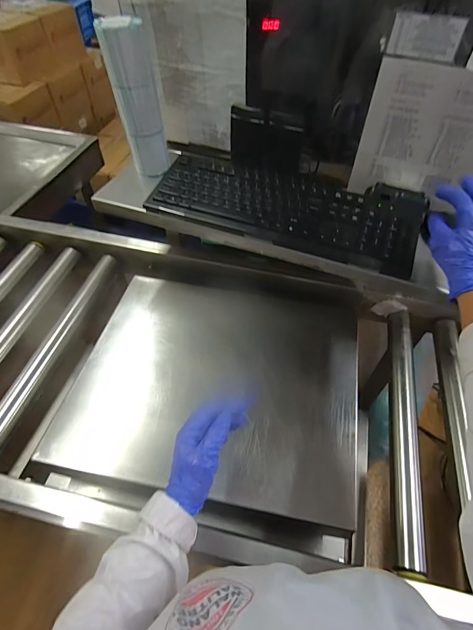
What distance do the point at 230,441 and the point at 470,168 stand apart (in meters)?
0.596

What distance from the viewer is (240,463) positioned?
1.768 feet

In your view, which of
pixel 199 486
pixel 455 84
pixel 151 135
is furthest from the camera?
pixel 151 135

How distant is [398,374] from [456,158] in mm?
392

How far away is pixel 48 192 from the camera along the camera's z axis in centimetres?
115.5

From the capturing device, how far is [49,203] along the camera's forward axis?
3.836 ft

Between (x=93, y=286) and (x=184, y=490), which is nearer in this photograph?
(x=184, y=490)

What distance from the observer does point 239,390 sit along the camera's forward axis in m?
0.623

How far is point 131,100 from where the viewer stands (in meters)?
0.571

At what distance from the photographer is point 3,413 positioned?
2.028ft

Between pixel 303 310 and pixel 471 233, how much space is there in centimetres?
35.7

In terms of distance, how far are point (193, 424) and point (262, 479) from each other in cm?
18.8

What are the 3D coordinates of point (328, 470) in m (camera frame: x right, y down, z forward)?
(0.149, 0.249, 0.524)

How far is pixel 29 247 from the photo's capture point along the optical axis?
34.32 inches

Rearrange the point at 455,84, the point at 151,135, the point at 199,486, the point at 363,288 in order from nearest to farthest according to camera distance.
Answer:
1. the point at 199,486
2. the point at 455,84
3. the point at 151,135
4. the point at 363,288

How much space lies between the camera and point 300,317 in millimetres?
708

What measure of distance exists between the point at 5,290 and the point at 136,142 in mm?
485

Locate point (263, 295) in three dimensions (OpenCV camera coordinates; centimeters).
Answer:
(6.1, -4.2, 74.1)

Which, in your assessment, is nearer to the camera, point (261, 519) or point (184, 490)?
point (184, 490)

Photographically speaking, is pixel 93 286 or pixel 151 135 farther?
pixel 93 286

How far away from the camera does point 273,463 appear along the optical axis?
0.534 meters

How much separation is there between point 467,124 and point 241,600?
25.94 inches

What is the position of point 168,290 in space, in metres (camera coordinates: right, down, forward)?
(-0.147, -0.053, 0.748)
